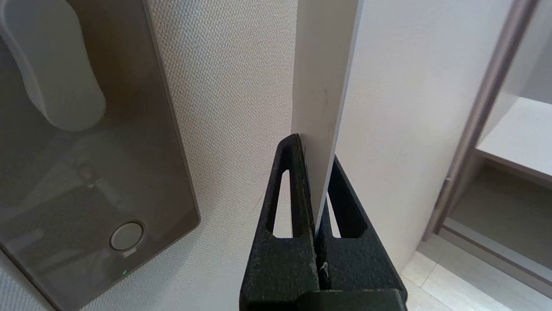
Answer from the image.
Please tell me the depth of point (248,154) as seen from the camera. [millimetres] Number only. 217
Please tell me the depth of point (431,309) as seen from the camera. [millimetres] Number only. 875
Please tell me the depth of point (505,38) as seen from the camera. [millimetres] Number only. 691
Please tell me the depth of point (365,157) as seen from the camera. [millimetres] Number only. 388
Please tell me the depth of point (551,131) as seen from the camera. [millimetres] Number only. 928
